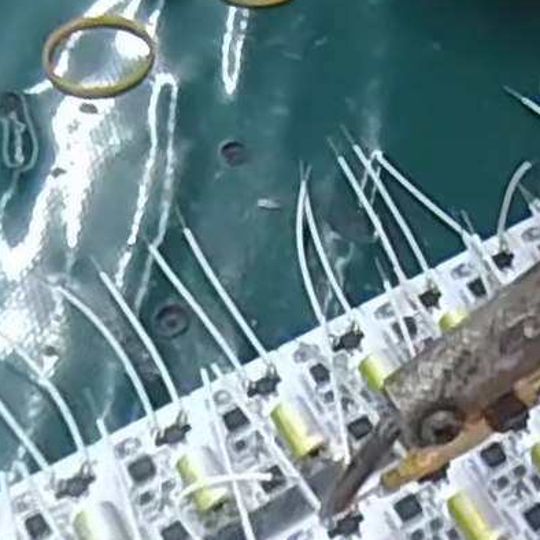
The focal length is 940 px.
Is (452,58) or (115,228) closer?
(115,228)

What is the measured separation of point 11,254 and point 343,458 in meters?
0.095

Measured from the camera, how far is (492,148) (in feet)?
0.828

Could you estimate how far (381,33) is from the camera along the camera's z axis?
27.5 cm

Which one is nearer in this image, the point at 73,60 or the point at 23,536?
the point at 23,536

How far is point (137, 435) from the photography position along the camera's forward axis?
0.690ft

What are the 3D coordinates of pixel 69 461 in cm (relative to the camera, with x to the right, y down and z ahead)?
(-4.3, 4.0, 20.7)

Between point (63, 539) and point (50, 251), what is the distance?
0.070m

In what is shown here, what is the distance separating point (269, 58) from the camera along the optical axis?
26.9 centimetres

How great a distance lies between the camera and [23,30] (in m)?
0.271

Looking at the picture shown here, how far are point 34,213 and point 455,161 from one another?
0.112 meters

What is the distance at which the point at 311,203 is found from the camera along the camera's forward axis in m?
0.242

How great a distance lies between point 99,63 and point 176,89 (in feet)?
0.077

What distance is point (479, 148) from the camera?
254 millimetres

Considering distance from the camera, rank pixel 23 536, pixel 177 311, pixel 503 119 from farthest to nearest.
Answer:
pixel 503 119 → pixel 177 311 → pixel 23 536

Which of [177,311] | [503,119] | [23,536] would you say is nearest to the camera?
[23,536]

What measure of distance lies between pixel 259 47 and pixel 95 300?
0.093m

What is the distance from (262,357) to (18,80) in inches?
4.26

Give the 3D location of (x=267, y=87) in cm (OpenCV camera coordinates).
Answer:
(-0.1, -5.2, 26.3)

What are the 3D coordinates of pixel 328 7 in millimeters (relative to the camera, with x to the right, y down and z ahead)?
(18, -80, 279)

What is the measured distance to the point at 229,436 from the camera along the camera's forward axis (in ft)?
0.691

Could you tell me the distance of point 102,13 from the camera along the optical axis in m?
0.273

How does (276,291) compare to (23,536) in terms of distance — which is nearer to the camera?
(23,536)
